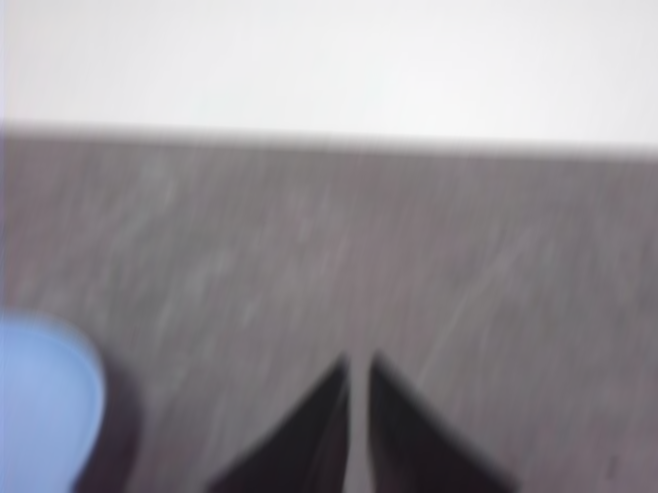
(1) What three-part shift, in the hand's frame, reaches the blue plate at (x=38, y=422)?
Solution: Head 16.9 cm to the left, 10.3 cm down and 10.7 cm forward.
